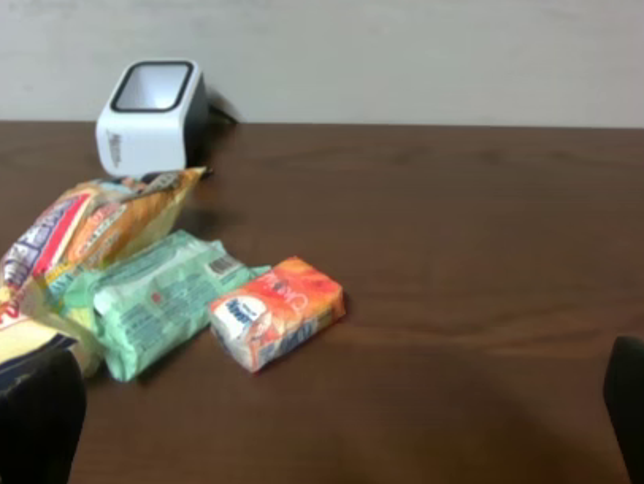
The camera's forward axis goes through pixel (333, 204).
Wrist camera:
In the camera's frame, with x right, y down, z forward, what is the (x, y, z) position of the green pack in metres? [-0.111, 0.056, 0.303]
